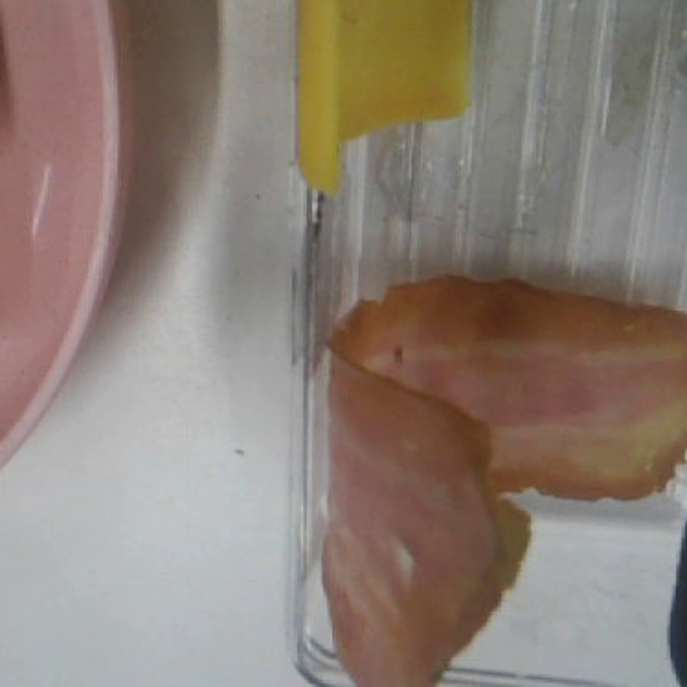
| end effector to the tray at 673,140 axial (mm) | 71 |
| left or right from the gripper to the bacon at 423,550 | right |
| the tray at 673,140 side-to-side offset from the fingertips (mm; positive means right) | 70 |
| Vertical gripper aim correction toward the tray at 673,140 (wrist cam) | up |
